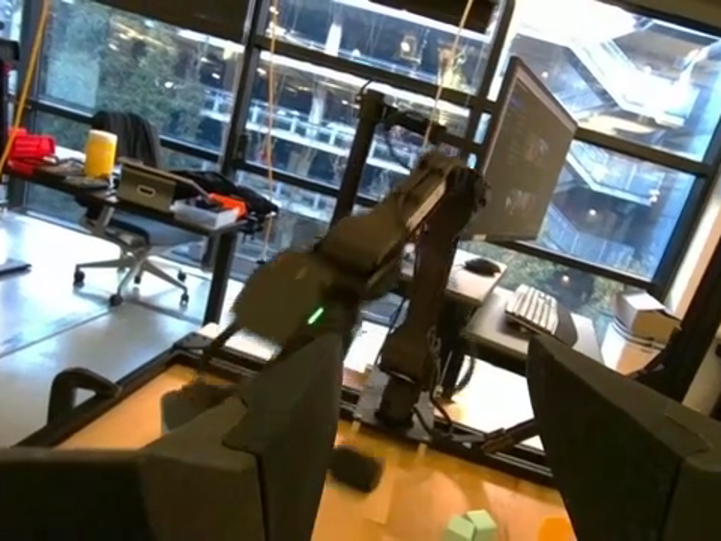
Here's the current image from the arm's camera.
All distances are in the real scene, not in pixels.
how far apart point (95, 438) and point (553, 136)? 3.9 feet
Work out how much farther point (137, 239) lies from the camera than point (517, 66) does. 6.7 feet
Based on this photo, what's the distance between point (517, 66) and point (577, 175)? 8.5 feet
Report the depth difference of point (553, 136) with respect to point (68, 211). -8.1 feet
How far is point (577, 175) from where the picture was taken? 10.6 feet
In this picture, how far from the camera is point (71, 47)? 11.9 feet
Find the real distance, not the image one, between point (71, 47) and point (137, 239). 5.7 feet
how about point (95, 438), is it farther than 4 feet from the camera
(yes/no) no
